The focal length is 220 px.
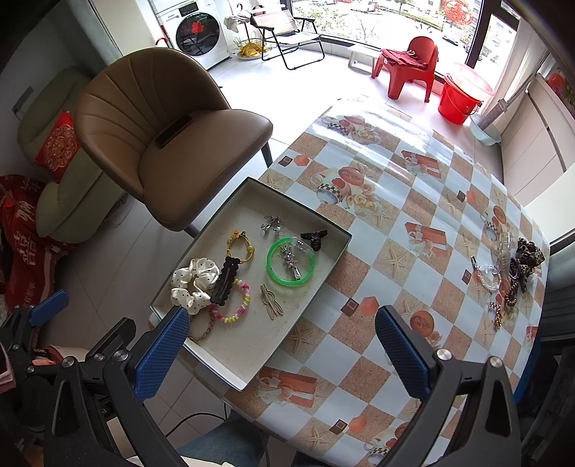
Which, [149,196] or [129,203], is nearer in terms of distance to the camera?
[149,196]

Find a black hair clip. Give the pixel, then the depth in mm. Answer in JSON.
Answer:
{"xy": [223, 282], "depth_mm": 344}

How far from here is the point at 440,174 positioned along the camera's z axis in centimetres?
38.2

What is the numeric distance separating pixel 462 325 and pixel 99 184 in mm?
1571

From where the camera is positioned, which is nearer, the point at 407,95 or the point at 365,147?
the point at 365,147

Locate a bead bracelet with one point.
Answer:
(234, 300)

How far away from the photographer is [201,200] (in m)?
0.60

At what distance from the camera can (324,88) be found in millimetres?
1330

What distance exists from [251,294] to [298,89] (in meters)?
1.60

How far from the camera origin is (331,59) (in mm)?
1494

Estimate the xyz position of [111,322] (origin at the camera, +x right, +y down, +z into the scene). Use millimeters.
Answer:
(-986, 446, 948)

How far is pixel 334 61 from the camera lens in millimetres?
1478

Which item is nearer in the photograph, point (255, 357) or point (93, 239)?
point (255, 357)

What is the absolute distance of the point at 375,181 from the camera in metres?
0.40

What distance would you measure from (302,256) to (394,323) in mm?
275

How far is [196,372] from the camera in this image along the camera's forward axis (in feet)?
1.03

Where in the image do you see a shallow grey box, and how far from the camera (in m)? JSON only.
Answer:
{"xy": [251, 359], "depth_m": 0.315}

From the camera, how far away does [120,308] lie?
3.183 feet

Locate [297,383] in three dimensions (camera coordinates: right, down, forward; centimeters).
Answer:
(2.5, 21.6, 29.9)

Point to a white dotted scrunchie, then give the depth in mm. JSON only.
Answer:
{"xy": [194, 282], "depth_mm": 346}

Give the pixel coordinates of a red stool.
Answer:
(410, 68)

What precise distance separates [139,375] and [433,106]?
2.08m

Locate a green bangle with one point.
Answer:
(290, 266)
